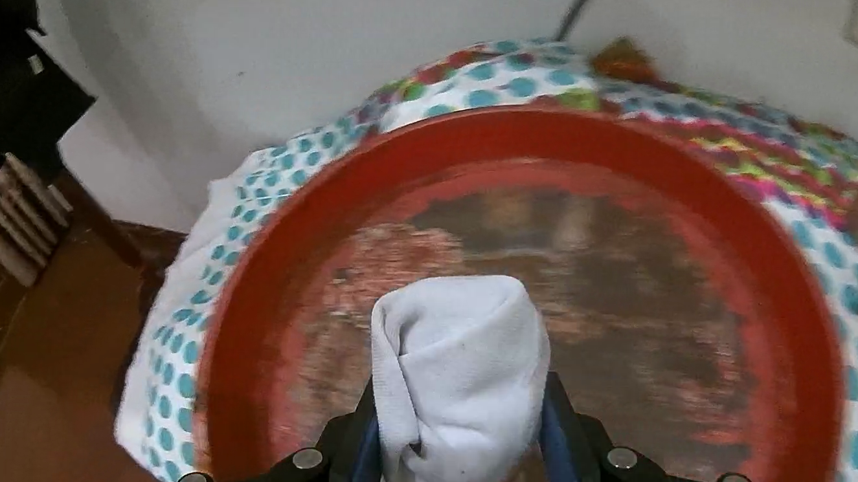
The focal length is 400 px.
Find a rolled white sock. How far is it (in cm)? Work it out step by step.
Location: (461, 385)
Edge pixels: (374, 398), (546, 378)
Size in the image = sqrt((546 - 374)**2 + (398 - 378)**2) = 173 px
Actual size ~ 4.5 cm
Distance = focal length * actual size / size in the image = 400 * 4.5 / 173 = 10.4 cm
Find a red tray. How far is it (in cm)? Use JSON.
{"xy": [791, 295], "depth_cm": 16.6}
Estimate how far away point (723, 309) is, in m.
0.192
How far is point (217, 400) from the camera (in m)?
0.158
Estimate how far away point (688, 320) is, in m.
0.191
